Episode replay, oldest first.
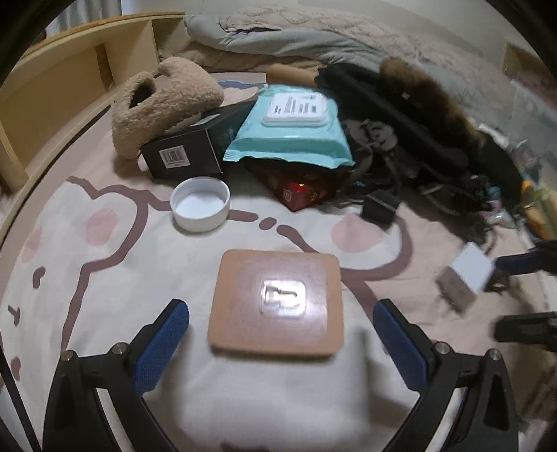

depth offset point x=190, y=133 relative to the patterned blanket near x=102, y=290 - 41 millimeters
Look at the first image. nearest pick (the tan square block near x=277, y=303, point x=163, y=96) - the tan square block near x=277, y=303
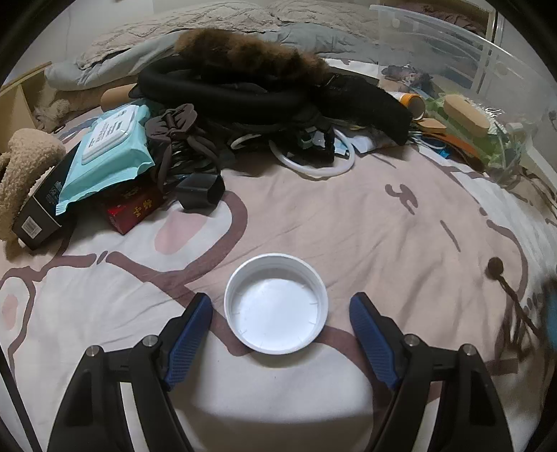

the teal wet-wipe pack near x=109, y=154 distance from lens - 137 millimeters
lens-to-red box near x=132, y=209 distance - 151 millimeters
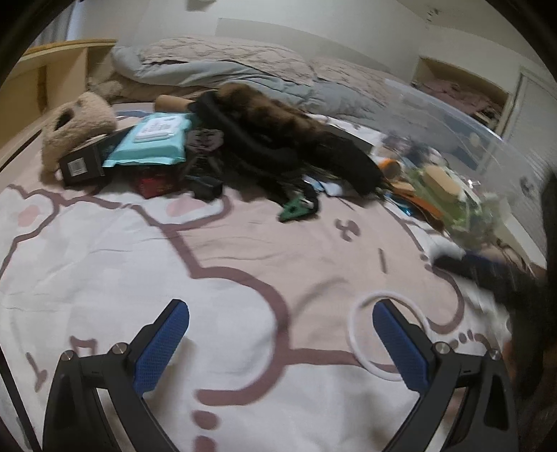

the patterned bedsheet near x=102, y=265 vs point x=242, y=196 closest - the patterned bedsheet near x=102, y=265
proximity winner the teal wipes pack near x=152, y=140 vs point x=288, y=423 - point x=288, y=423
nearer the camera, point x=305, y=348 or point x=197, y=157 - point x=305, y=348
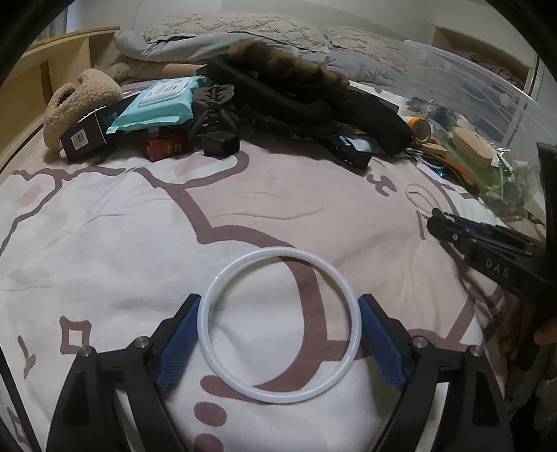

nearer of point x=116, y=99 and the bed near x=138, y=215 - the bed near x=138, y=215
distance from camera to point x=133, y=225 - 134 millimeters
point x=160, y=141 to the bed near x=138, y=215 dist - 105 millimeters
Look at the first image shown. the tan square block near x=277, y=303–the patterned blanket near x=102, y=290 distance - 136 millimeters
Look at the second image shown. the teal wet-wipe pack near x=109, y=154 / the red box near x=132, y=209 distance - 55 millimeters
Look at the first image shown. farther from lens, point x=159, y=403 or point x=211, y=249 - point x=211, y=249
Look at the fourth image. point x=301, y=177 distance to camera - 190 millimeters
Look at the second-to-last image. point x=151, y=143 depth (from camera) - 227 millimeters
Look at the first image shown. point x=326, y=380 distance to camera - 100 millimeters
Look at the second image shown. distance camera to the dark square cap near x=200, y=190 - 148 millimeters
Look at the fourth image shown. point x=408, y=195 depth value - 198 millimeters
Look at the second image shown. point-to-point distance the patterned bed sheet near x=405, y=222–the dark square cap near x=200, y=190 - 156 millimeters
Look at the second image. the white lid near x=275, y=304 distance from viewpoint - 113 millimeters
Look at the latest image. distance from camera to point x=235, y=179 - 178 millimeters
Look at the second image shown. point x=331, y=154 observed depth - 187 millimeters
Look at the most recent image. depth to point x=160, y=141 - 201 millimeters
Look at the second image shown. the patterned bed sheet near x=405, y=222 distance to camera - 152 millimeters
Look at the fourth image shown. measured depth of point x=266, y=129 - 237 millimeters
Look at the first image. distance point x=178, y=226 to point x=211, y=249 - 40 millimeters
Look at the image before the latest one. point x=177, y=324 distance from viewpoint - 92 millimeters
